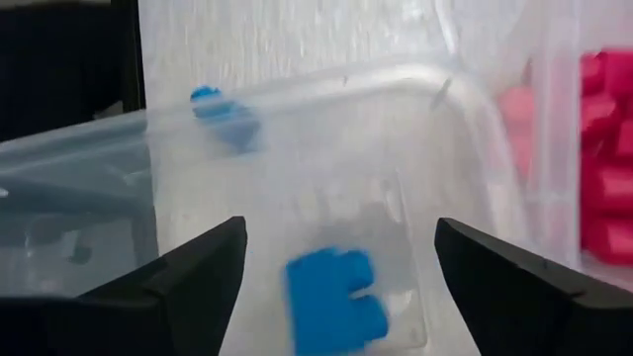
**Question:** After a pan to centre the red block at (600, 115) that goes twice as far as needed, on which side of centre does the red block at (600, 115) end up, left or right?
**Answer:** Left

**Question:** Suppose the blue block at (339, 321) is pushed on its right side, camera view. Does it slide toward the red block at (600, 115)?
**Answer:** No

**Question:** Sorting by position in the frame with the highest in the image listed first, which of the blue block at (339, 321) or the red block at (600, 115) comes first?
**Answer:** The red block

